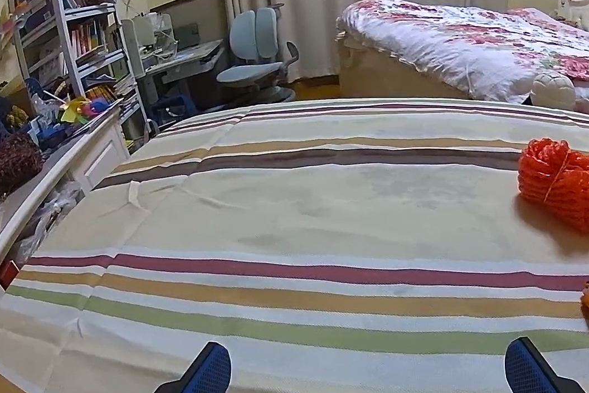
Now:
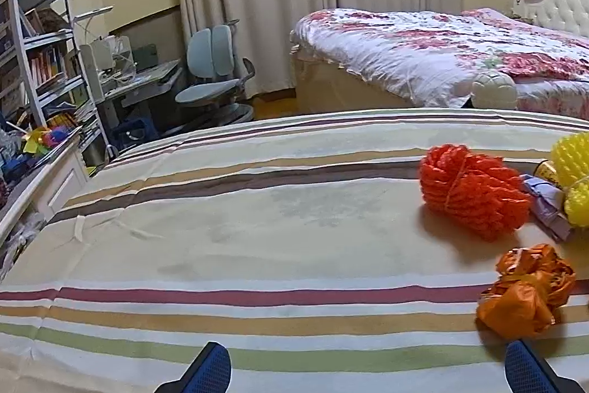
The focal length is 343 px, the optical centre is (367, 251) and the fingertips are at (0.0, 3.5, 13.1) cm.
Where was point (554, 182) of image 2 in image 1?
out of view
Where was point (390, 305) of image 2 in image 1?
[504, 289]
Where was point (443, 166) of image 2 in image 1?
[546, 159]
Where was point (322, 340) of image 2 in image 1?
[441, 321]
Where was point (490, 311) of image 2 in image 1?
out of view
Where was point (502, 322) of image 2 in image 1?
out of view
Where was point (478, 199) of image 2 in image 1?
[580, 193]
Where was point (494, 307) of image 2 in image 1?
out of view
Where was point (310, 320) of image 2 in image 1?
[427, 300]
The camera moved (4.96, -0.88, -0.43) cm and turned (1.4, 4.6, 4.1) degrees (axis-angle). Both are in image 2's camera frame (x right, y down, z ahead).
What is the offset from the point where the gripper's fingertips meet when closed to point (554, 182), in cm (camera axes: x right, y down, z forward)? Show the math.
Match in image 1: out of view, so can't triangulate
Estimated depth ≈ 24.2 cm
Right of the camera ≈ 15.1 cm
Down from the camera ≈ -5.5 cm
From the fingertips = (right, down, depth) − fingertips = (15.1, -5.5, 24.2) − (0.0, 3.5, 13.1) = (15.1, -9.0, 11.1) cm
Would closing now pinch that exact spot? no
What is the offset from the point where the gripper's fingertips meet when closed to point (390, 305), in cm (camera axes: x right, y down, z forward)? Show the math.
Match in image 1: (504, 289)
Lens distortion: too large to triangulate
Estimated depth ≈ 18.4 cm
Right of the camera = (x − centre x) × depth / focal length = (390 − 367) × 18.4 / 343 = 1.2 cm
Down from the camera = (y − centre y) × depth / focal length = (305 − 251) × 18.4 / 343 = 2.9 cm
From the fingertips = (right, down, depth) − fingertips = (1.2, 2.9, 18.4) − (0.0, 3.5, 13.1) = (1.2, -0.6, 5.3) cm
Would closing now pinch that exact spot? no
